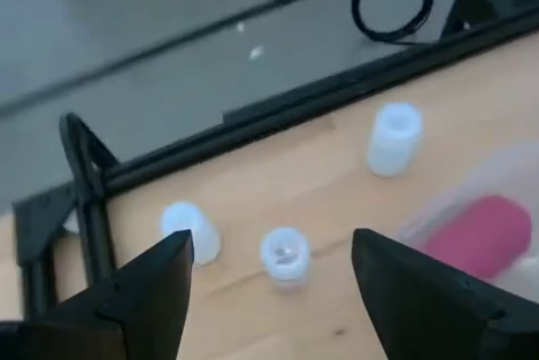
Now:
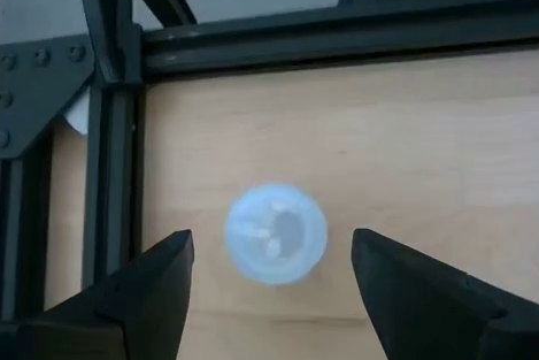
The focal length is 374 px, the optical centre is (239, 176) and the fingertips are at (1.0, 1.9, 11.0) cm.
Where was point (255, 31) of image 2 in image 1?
[158, 156]
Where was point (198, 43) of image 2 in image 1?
[130, 169]
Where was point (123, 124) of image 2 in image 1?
[98, 219]
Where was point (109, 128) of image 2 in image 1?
[91, 223]
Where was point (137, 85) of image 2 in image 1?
[102, 199]
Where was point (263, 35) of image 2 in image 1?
[163, 156]
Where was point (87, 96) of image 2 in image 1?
[74, 211]
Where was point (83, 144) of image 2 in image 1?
[76, 239]
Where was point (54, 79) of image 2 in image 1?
[54, 209]
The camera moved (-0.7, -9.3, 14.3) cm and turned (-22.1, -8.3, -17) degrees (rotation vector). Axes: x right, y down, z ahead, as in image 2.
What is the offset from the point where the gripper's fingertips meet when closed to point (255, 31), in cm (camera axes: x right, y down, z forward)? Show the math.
Match in image 1: (158, 156)
Lens distortion: small
With the camera's turn undone = (158, 156) rotated by (22.1, 8.3, 17) degrees = (240, -13)
Shift in y = -13 - 31 = -44 px
Pixels from centre = -13 - 176 = -189 px
Depth = (focal length * move down - pixels from centre * move ahead) / shift = (374 * (-9.3) - (-189) * 14.3) / (-44) = (-3478.2 - (-2702.7)) / (-44) = -775.5 / (-44) = 17.6 cm
Right of the camera = (x - centre x) * depth / focal length = (255 - 239) * 17.6 / 374 = 0.8 cm
Down from the camera = (y - centre y) * depth / focal length = (31 - 176) * 17.6 / 374 = -6.8 cm
From the fingertips = (right, down, depth) - fingertips = (0.8, -6.8, 17.6) - (1.0, 1.9, 11.0) = (-0.2, -8.7, 6.6) cm
Would closing now pinch that exact spot? no
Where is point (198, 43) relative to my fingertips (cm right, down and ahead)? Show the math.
Match in image 1: (130, 169)
Lens distortion: small
With the camera's turn undone = (130, 169) rotated by (22.1, 8.3, 17) degrees = (208, -7)
Shift in y = -7 - 43 = -50 px
Pixels from centre = -7 - 176 = -183 px
Depth = (focal length * move down - pixels from centre * move ahead) / shift = (374 * (-9.3) - (-183) * 14.3) / (-50) = (-3478.2 - (-2616.9)) / (-50) = -861.3 / (-50) = 17.2 cm
Right of the camera = (x - centre x) * depth / focal length = (198 - 239) * 17.2 / 374 = -1.9 cm
Down from the camera = (y - centre y) * depth / focal length = (43 - 176) * 17.2 / 374 = -6.1 cm
From the fingertips = (right, down, depth) - fingertips = (-1.9, -6.1, 17.2) - (1.0, 1.9, 11.0) = (-2.9, -8.0, 6.2) cm
Would closing now pinch that exact spot? no
